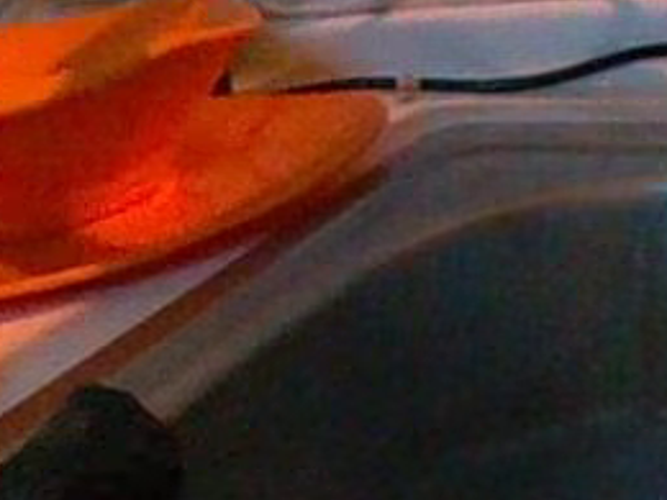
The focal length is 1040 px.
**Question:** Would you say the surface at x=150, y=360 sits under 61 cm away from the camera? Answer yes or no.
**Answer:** Yes

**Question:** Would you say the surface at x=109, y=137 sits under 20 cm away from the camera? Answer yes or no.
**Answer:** No

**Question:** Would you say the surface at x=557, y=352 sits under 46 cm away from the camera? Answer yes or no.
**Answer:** Yes

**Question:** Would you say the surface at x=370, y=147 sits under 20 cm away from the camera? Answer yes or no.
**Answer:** No

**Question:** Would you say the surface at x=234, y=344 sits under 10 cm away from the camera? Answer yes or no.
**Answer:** No

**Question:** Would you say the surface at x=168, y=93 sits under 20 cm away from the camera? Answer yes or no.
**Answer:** No

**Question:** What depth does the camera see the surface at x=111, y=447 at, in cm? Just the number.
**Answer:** 8.7

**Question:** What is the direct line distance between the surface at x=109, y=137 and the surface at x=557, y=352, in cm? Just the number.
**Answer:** 16.0

